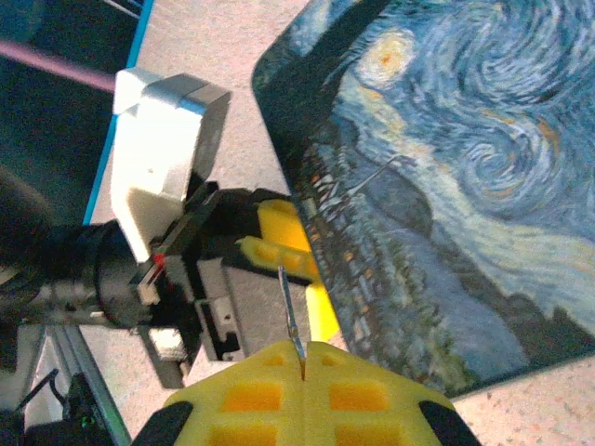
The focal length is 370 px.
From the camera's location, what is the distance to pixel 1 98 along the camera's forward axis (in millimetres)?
541

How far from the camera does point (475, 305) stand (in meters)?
0.10

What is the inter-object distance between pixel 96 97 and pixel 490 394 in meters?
0.70

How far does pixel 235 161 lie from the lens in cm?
33.2

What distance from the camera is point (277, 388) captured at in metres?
0.07

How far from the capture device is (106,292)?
0.17 meters

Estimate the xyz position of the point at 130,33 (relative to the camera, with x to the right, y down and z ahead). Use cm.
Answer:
(-29.3, -33.6, 62.7)

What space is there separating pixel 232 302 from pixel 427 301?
77 mm

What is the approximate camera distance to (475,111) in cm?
11.2

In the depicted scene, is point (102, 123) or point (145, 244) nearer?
point (145, 244)

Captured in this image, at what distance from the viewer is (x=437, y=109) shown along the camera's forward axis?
121 millimetres

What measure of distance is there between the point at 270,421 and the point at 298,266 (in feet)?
0.32

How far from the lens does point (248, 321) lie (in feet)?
0.51

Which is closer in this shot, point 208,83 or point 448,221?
point 448,221

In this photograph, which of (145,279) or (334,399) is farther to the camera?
(145,279)

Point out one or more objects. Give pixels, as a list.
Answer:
- thin key (288,306)

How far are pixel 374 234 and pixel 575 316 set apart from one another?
0.202 feet

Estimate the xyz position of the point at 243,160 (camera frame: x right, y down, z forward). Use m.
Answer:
(-0.050, -0.059, 0.324)
